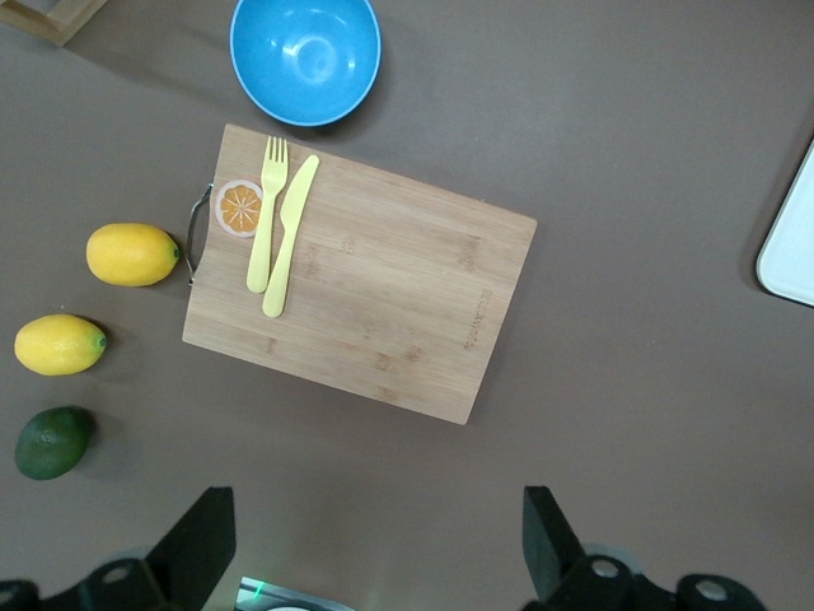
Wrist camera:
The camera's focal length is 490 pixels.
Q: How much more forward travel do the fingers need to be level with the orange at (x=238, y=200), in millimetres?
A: around 352 mm
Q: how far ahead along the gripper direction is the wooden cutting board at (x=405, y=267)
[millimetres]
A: around 359 mm
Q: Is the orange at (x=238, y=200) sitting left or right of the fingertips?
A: left
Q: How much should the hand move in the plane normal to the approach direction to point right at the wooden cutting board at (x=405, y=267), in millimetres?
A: right by 3 mm / up by 76 mm
